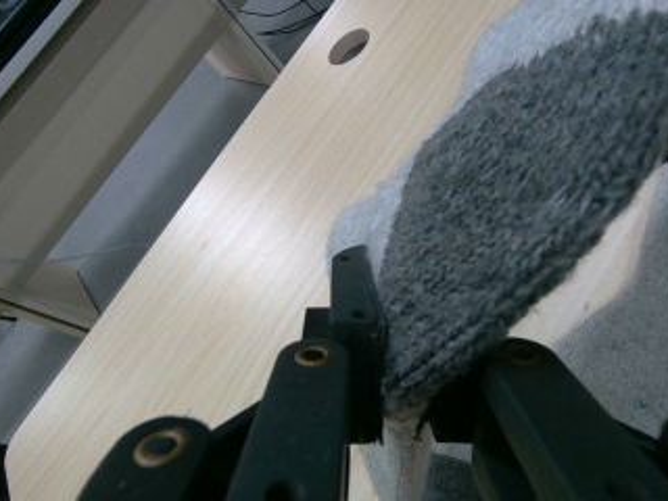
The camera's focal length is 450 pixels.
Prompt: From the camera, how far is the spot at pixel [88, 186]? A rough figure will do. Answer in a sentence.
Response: In camera coordinates, the spot at pixel [88, 186] has a depth of 155 centimeters.

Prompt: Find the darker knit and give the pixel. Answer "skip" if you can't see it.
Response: [525, 197]

